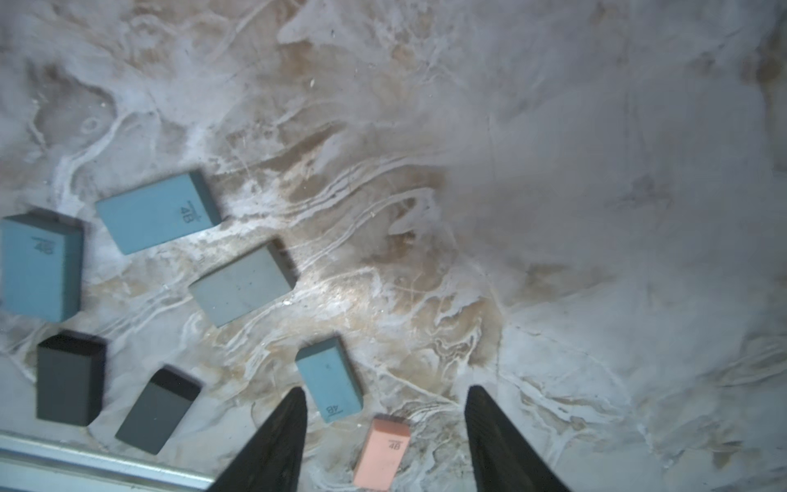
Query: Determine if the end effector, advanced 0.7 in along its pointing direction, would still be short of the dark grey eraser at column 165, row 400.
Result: yes
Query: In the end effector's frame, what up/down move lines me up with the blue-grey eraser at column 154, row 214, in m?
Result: up 0.044 m
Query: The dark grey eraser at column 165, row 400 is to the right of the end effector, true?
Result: no
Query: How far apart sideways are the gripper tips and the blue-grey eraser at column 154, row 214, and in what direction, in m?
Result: left 0.106 m
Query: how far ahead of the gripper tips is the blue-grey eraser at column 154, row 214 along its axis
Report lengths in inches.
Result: roughly 2.1 in
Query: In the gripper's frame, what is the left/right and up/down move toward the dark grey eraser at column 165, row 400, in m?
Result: left 0.122 m / down 0.051 m
